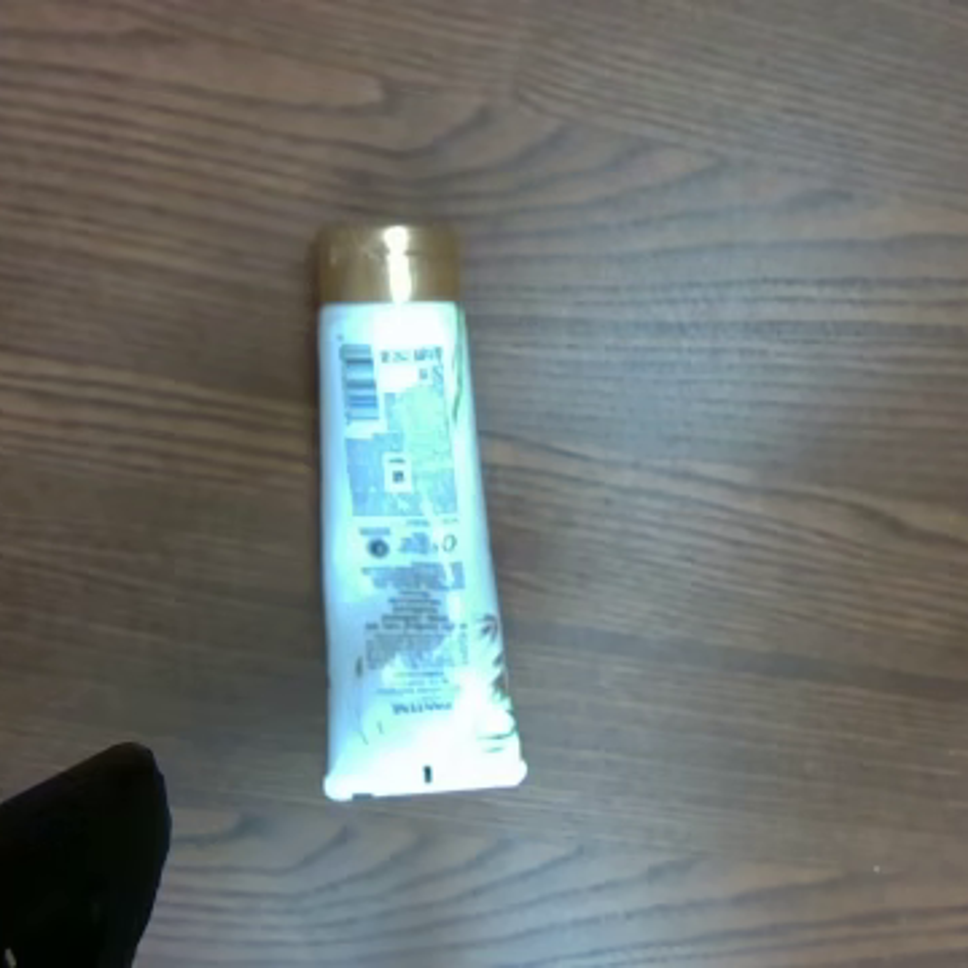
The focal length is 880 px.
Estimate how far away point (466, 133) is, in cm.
32.7
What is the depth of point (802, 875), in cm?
37.6
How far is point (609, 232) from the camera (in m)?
0.338
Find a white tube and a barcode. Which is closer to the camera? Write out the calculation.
White tube: pixel (423, 716), depth ≈ 32.4 cm
Barcode: pixel (356, 353), depth ≈ 29.0 cm
Depths: 29.0 < 32.4
Answer: barcode
